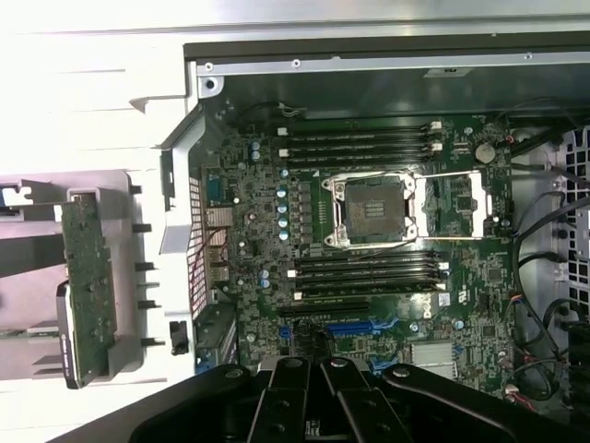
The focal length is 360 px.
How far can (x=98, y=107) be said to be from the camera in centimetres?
36.7

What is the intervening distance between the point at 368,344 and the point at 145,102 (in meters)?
0.29

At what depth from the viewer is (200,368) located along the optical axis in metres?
0.24

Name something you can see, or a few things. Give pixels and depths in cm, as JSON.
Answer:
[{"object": "open CPU socket", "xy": [373, 210], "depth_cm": 35.8}, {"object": "gpu", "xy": [88, 287], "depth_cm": 30.9}, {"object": "motherboard", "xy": [277, 232], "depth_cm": 35.8}]

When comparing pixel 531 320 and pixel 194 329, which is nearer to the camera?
pixel 194 329

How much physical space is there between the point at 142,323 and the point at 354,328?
0.22 meters

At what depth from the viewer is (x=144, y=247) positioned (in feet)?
1.23

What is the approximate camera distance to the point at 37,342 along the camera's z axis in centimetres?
35.0

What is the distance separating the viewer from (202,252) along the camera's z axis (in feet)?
1.04

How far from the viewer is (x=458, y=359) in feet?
1.21

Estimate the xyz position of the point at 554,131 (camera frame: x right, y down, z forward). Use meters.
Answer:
(0.269, -0.097, 0.370)

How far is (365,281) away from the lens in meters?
0.36

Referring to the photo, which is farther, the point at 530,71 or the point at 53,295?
the point at 53,295

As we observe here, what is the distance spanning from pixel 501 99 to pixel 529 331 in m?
0.24

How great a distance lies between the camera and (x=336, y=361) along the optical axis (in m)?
0.11

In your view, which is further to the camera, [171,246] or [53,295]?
[53,295]

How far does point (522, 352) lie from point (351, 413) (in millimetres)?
368

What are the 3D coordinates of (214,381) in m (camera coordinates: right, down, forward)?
(-0.021, 0.042, 0.097)
